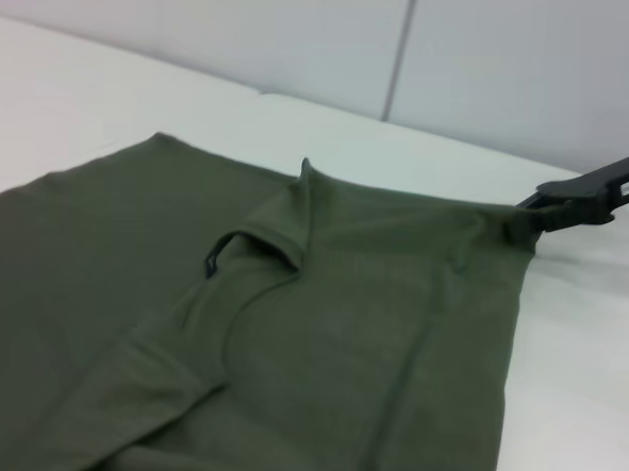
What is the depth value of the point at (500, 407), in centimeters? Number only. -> 37.4
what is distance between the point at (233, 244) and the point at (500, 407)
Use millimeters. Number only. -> 221
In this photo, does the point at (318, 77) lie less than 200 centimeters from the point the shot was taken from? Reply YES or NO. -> YES
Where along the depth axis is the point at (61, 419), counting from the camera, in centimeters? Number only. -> 30.8
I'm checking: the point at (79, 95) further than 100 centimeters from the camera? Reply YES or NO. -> NO
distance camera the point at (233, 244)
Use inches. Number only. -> 19.1
